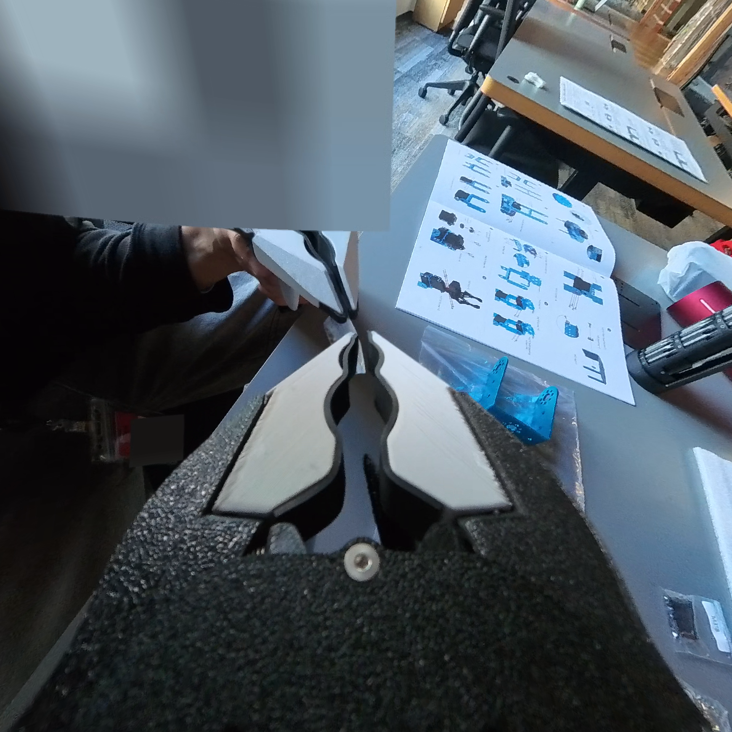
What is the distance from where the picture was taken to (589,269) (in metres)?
0.45

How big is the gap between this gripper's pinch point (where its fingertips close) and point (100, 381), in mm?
340

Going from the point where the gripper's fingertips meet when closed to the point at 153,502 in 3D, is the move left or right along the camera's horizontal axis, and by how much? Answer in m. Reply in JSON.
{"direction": "left", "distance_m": 0.044}

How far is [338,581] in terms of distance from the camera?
0.05m

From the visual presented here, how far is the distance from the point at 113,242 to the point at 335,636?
35.5 centimetres

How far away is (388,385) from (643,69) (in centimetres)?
221.0

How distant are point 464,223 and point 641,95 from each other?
4.356ft

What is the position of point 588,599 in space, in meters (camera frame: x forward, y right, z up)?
(0.050, 0.036, -0.038)

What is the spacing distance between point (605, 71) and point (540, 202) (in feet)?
3.99

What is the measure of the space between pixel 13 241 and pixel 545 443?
18.61 inches

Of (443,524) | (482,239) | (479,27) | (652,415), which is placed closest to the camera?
(443,524)

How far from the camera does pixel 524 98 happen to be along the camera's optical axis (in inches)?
29.41

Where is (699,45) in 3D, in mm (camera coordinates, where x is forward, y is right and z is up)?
(3706, 4019, 3871)

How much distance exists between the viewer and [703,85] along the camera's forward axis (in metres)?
2.69

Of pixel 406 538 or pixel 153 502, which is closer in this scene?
pixel 153 502

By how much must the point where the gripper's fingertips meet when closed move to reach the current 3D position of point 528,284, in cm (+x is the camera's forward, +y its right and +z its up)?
(23.8, 20.7, 8.8)

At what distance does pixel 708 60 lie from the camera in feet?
8.76

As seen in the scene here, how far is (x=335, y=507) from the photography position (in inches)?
2.94

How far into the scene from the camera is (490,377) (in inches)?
11.68

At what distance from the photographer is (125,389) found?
346mm

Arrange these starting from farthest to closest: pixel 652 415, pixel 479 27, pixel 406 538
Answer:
pixel 479 27 → pixel 652 415 → pixel 406 538

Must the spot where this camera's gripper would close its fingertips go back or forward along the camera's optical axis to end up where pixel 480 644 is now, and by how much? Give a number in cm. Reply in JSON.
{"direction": "back", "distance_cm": 11.0}

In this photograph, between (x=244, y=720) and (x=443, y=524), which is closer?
(x=244, y=720)

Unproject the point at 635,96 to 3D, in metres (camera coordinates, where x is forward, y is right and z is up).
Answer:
(1.070, 0.940, 0.940)

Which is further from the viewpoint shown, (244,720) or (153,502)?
(153,502)

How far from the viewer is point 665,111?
1077 mm

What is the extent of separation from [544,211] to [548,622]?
0.57 m
